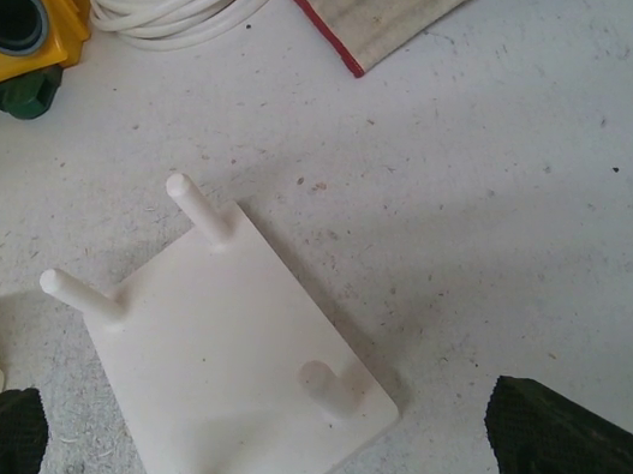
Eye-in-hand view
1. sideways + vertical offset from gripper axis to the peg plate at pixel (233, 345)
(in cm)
left by 1.3 centimeters; down by 8.7 centimeters
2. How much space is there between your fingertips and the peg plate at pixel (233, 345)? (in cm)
roughly 15.5 centimeters
